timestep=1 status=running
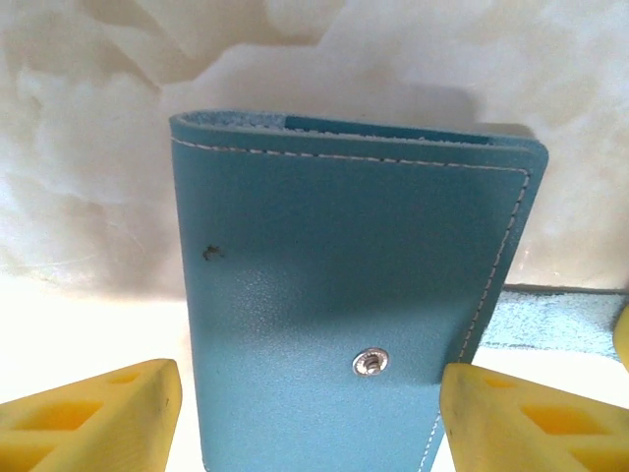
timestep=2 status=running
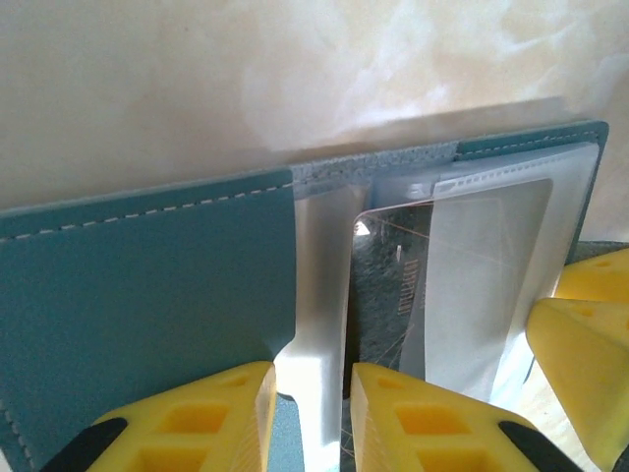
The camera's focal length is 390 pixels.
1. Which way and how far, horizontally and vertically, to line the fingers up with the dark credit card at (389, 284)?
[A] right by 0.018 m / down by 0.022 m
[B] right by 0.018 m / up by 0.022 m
B
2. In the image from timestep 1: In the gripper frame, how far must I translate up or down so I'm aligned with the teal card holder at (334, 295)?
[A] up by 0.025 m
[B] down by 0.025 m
A
